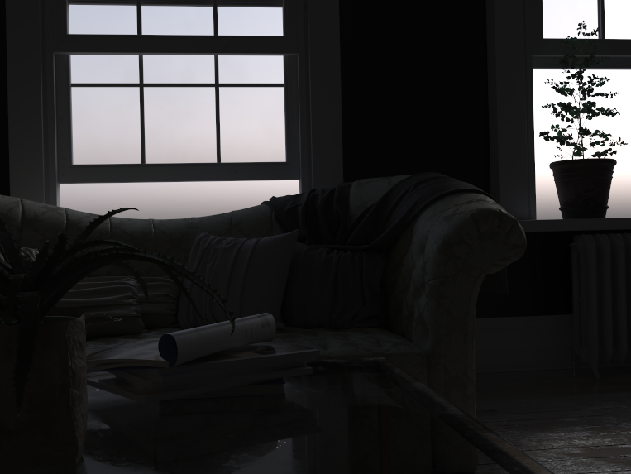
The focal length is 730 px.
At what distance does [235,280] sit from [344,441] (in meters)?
2.18

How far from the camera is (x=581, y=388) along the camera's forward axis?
156 inches

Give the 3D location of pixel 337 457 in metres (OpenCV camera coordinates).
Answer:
(0.03, 0.29, 0.98)

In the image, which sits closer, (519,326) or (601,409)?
(601,409)

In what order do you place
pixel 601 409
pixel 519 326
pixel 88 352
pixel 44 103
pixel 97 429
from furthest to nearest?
pixel 519 326 → pixel 44 103 → pixel 601 409 → pixel 88 352 → pixel 97 429

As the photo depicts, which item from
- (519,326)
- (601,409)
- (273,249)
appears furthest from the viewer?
(519,326)

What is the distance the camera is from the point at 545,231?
4.23m

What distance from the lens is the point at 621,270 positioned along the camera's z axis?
13.8ft

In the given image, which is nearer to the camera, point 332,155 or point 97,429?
point 97,429

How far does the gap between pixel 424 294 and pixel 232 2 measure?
7.28 feet

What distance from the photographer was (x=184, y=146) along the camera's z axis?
4190mm

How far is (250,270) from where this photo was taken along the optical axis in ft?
10.5

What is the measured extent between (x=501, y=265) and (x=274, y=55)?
6.85ft

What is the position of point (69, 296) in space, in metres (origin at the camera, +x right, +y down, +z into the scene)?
(-1.02, 0.25, 3.02)

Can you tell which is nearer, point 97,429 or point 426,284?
point 97,429

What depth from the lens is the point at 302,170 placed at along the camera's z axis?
4209 millimetres

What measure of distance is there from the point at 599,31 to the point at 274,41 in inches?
73.3

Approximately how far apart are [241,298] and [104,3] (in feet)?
6.59

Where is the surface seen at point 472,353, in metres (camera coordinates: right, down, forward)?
(0.58, 0.43, 2.73)

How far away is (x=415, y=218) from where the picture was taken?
3.14 m

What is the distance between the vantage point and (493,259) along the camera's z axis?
2730mm

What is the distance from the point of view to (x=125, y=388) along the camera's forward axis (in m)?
1.28

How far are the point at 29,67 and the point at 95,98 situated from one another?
0.38 m
